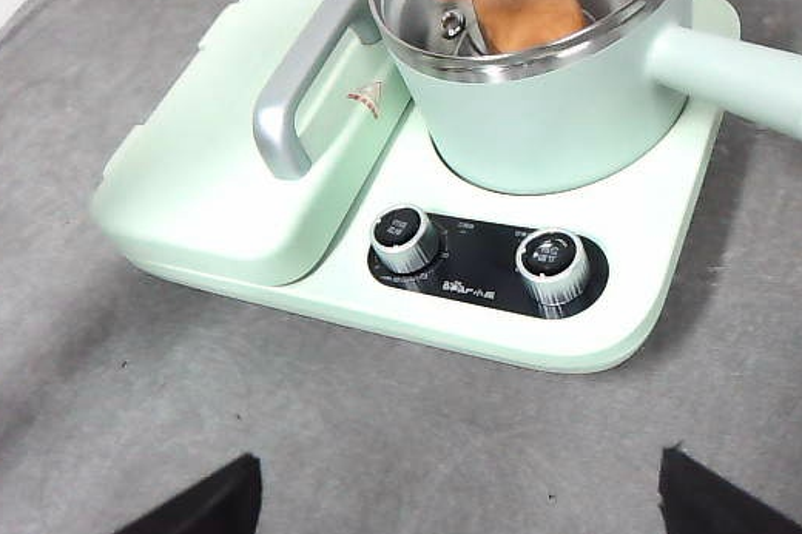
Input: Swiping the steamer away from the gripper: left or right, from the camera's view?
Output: Right
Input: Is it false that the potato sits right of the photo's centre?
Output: No
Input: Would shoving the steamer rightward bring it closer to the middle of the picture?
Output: No
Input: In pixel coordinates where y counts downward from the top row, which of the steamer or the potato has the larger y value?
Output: The steamer
